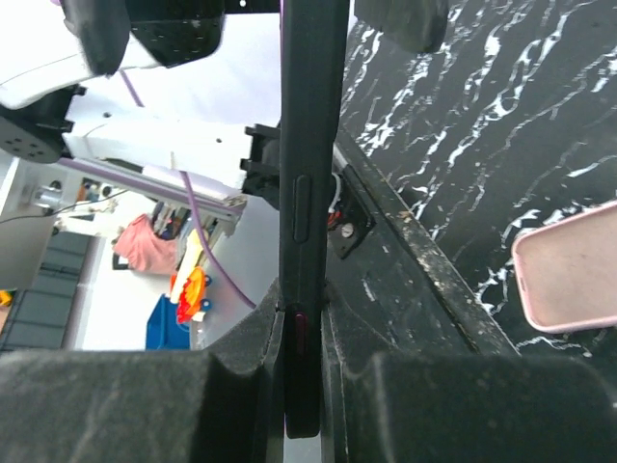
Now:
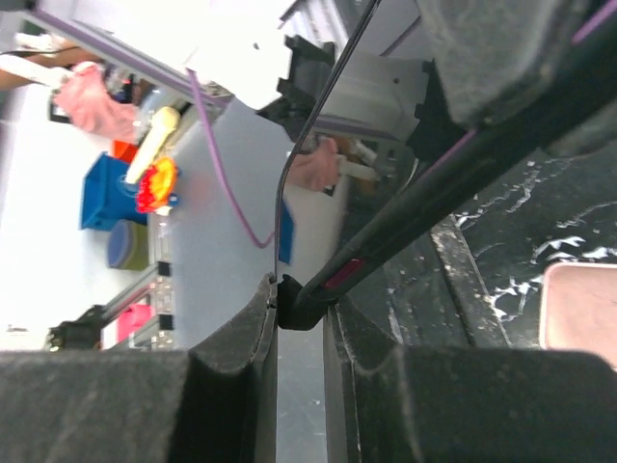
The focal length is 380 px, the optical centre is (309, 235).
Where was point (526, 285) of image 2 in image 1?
[504, 271]
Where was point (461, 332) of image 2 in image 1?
[460, 340]
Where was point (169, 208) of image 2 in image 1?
[203, 314]
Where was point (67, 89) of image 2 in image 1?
[123, 237]
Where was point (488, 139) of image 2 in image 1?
moved
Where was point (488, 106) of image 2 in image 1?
moved
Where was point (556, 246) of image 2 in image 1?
[518, 225]
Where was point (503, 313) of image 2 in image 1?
[491, 306]
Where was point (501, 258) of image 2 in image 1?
[476, 254]
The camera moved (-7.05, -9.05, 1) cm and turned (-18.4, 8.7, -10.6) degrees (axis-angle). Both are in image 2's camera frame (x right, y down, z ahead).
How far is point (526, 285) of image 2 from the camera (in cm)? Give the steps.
Match in image 1: (504, 271)
Lens distortion: small
With the camera's turn undone = (504, 271) rotated by (18.4, -8.7, 10.6) degrees = (439, 178)
Parallax in y = 178 - 285 = -107 px
Pixels from centre = 178 - 235 = -57 px
Depth = (focal length * move down - pixels from centre * move ahead) / parallax = (380 * (-9.05) - (-57) * 1) / (-107) = (-3439 - (-57)) / (-107) = -3382 / (-107) = 31.6 cm
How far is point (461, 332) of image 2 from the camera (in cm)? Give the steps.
Match in image 1: (460, 340)
Lens distortion: small
With the camera's turn undone = (460, 340) rotated by (18.4, -8.7, 10.6) degrees = (383, 233)
Parallax in y = 233 - 332 = -99 px
Pixels from centre = 233 - 235 = -2 px
Depth = (focal length * move down - pixels from centre * move ahead) / parallax = (380 * (-9.05) - (-2) * 1) / (-99) = (-3439 - (-2)) / (-99) = -3437 / (-99) = 34.7 cm
